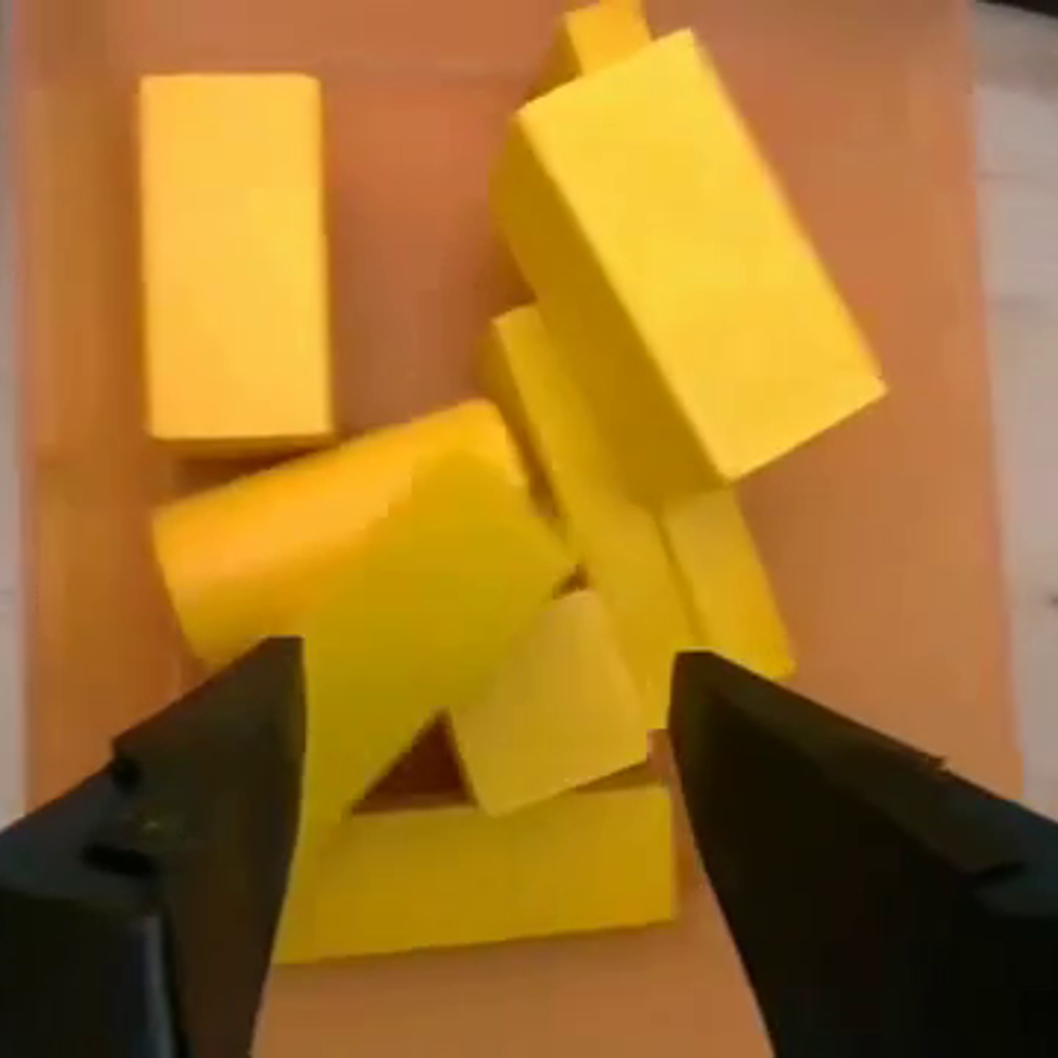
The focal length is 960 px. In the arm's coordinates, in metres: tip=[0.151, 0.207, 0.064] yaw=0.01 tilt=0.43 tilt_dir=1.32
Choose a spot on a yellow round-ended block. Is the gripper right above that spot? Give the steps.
Yellow round-ended block: at (265, 533)
Where the gripper would land: (464, 683)
Error right in the image ≈ -0.030 m
Error up in the image ≈ 0.023 m
Image right, in the arm's axes = (cos(yaw), sin(yaw)) = (cos(0.01), sin(0.01)) = (1.000, 0.010)
Image up, in the arm's axes = (-sin(yaw), cos(yaw)) = (-0.010, 1.000)
Move = error right · image right + error up · image up = -0.030 · (1.000, 0.010) + 0.023 · (-0.010, 1.000) = (-0.030, 0.023) m
Target = tip + move = (0.151, 0.207) + (-0.030, 0.023) = (0.121, 0.230) m
Distance to move = √((-0.030)² + 0.023²) = 0.038 m
Lined up (within 0.02 m)? 0.038 ≥ 0.02, so no
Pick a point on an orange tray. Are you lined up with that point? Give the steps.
Orange tray: at (871, 509)
Where the gripper would land: (464, 683)
Error right in the image ≈ 0.091 m
Error up in the image ≈ 0.031 m
Image right, in the arm's axes = (cos(yaw), sin(yaw)) = (cos(0.01), sin(0.01)) = (1.000, 0.010)
Image up, in the arm's axes = (-sin(yaw), cos(yaw)) = (-0.010, 1.000)
Move = error right · image right + error up · image up = 0.091 · (1.000, 0.010) + 0.031 · (-0.010, 1.000) = (0.091, 0.032) m
Target = tip + move = (0.151, 0.207) + (0.091, 0.032) = (0.242, 0.239) m
Distance to move = √(0.091² + 0.032²) = 0.096 m
Lined up (within 0.02 m)? 0.096 ≥ 0.02, so no
